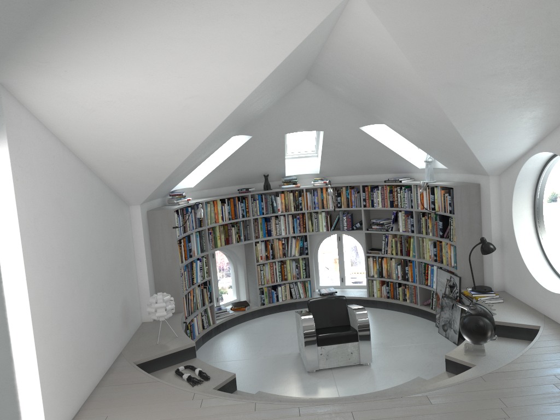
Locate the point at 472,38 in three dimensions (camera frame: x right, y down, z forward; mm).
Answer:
(1277, -1043, 3212)

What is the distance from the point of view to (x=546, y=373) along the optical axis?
4012 mm

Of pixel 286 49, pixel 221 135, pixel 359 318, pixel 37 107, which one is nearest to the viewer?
pixel 286 49

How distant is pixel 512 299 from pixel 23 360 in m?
5.17

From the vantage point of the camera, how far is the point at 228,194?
7.70 meters

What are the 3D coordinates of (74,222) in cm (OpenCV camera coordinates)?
(-181, 24, 425)

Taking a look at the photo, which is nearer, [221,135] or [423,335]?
[221,135]

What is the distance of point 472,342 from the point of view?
479cm

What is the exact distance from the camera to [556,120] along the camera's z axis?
458cm

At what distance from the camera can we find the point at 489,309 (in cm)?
478

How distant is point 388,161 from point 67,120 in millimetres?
4969

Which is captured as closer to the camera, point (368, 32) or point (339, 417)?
point (368, 32)

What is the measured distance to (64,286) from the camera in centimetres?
395

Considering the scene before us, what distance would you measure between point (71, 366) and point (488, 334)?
150 inches

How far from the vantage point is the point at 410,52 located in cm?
331

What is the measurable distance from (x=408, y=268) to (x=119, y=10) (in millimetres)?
6013

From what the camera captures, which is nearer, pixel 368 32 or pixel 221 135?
pixel 368 32

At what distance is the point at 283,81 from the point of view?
4525mm

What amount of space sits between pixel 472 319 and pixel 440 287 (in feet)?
6.83

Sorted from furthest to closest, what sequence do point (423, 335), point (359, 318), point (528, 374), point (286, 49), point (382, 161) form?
point (382, 161)
point (423, 335)
point (359, 318)
point (528, 374)
point (286, 49)

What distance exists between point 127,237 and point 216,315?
95.3 inches

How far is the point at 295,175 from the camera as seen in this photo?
822 centimetres

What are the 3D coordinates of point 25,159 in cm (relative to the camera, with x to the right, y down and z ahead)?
(-183, -26, 349)
